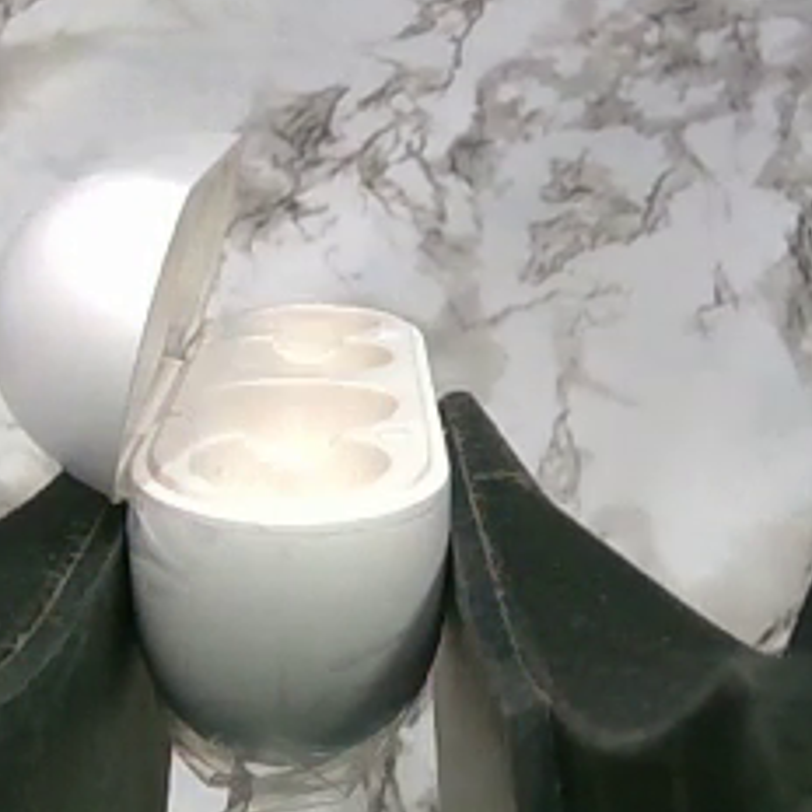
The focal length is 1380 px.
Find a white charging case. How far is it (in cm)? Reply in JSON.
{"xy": [267, 439], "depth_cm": 10.5}
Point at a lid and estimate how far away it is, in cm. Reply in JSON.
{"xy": [103, 281], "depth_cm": 9.8}
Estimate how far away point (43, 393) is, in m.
0.10
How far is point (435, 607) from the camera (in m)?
0.10
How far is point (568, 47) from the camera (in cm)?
53.0
